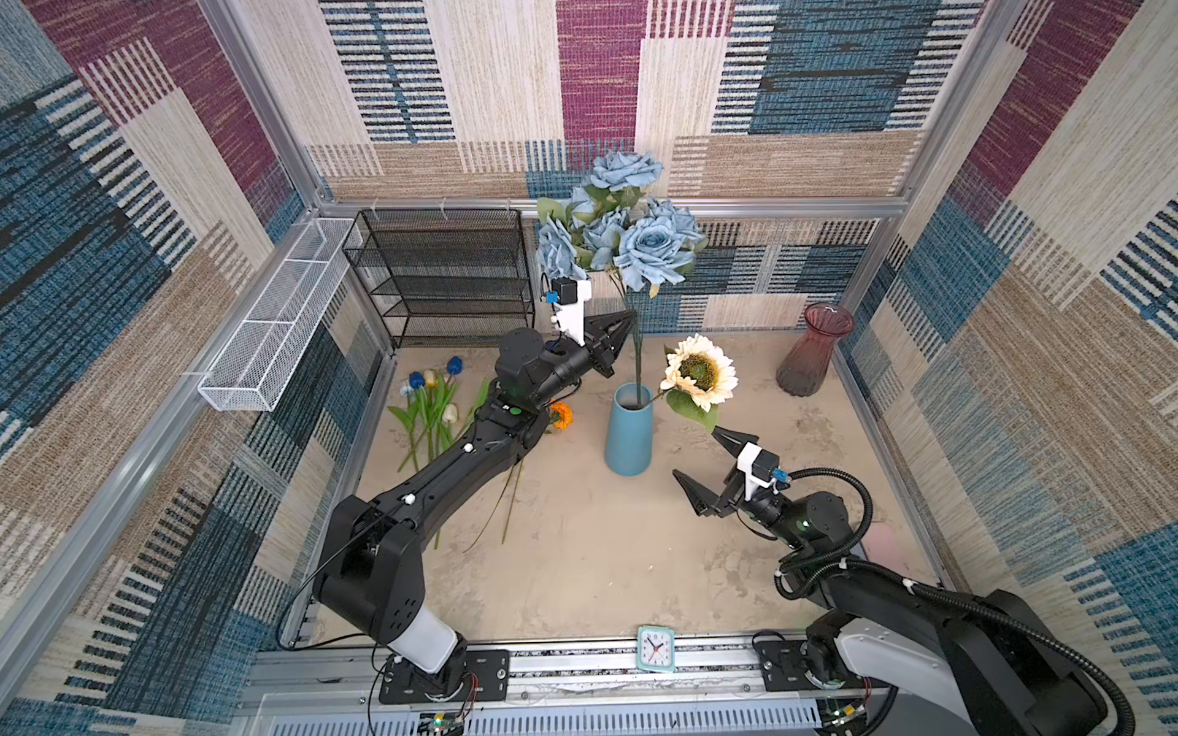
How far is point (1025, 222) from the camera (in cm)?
71.8
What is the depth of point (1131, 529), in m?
0.585
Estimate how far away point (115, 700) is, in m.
0.539
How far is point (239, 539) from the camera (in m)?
0.739
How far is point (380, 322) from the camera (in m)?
1.197
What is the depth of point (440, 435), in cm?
103.2
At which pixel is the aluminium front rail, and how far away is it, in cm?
(712, 691), 73.7 cm
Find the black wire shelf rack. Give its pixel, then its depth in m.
(435, 278), 1.121 m
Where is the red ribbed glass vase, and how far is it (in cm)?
(803, 373), 106.9 cm
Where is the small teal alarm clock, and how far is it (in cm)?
(654, 645), 75.7 cm
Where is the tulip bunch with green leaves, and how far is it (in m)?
(429, 408), 1.066 m
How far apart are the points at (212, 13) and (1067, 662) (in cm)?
129.5
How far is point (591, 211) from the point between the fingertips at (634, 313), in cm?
16.4
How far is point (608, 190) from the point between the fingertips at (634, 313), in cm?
18.4
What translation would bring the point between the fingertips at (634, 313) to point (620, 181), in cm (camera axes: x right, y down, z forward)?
-2.8, -14.8, -12.3
